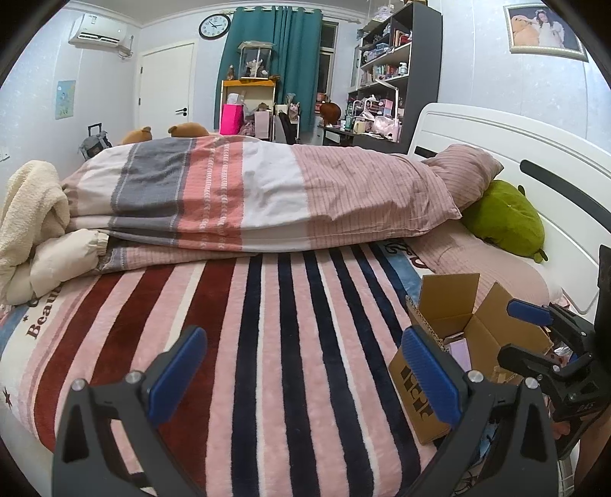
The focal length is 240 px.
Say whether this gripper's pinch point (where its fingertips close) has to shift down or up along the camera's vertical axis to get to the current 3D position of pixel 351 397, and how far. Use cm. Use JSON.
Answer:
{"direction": "down", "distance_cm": 16.4}

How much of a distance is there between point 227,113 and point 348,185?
2180 millimetres

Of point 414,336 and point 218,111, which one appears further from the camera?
point 218,111

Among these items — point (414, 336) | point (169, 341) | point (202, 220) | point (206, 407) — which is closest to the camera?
point (414, 336)

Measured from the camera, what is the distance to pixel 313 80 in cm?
211.8

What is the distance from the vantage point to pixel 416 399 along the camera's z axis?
0.248m

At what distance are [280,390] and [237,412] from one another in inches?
2.76

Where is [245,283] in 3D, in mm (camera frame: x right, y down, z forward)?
(-124, 52, 486)

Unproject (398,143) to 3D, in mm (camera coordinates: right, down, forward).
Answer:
(614, -753, 1317)

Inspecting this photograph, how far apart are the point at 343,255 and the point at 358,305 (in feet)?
0.609

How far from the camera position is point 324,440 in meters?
0.231

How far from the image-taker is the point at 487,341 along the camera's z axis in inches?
10.57

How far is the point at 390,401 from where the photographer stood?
11.09 inches

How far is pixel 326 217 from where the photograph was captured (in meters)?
0.543

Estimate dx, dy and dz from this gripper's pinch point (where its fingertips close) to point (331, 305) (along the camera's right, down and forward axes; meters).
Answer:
(0.053, 0.057, 0.324)

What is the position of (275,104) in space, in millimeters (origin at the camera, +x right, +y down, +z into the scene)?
(-322, -1739, 2233)

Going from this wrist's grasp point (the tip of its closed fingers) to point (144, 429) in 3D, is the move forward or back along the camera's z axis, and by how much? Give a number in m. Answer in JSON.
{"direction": "back", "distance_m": 0.091}

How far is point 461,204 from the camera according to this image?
0.576 metres

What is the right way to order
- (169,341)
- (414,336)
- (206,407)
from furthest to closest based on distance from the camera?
(169,341)
(206,407)
(414,336)

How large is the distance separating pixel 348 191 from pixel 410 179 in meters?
0.184

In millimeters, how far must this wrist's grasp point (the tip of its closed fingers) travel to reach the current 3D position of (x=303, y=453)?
220

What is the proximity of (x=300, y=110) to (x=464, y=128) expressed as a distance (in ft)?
6.494

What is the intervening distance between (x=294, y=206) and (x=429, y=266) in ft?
1.312

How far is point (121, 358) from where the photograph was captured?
26.8 cm

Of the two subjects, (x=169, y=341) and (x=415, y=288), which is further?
(x=415, y=288)

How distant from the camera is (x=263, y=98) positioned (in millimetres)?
2192

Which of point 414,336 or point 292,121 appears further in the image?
point 292,121
